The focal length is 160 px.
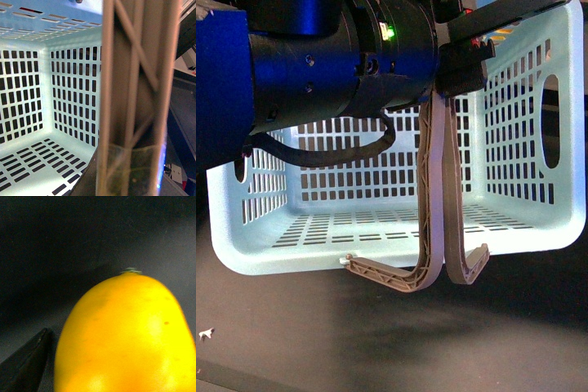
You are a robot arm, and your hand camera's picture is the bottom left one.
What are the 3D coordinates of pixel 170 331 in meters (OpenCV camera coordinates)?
(0.029, 0.015, 0.065)

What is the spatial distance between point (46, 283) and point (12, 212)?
0.055 metres

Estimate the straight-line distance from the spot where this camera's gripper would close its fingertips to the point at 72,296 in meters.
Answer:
0.031

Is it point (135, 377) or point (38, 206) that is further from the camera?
point (38, 206)

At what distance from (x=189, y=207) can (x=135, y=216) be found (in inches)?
1.58

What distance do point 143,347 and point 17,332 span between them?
56mm

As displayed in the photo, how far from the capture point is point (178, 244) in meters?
0.116

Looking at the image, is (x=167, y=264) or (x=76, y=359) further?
(x=167, y=264)

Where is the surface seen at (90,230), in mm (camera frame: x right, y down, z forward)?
(-5, -44, 113)

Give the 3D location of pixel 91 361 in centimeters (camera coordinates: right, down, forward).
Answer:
(-0.3, 2.6, 6.1)

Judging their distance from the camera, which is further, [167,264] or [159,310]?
[167,264]

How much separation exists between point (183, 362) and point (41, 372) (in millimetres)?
71

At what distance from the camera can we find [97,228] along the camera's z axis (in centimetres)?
11.3

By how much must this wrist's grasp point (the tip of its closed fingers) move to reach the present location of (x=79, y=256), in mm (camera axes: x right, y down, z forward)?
(-16, -49, 10)

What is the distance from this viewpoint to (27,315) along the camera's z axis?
83 millimetres

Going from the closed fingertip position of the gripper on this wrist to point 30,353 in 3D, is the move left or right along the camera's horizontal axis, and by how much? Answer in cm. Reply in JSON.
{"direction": "left", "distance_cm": 3.6}

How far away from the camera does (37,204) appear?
11.2cm

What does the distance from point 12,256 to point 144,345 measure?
98mm

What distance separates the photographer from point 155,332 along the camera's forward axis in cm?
6.4

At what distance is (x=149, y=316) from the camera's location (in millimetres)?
65

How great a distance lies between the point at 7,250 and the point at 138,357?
10.4 cm

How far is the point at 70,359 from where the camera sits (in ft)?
0.213

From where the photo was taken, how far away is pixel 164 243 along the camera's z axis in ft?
0.380

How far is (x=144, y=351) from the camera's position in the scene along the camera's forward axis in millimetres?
61
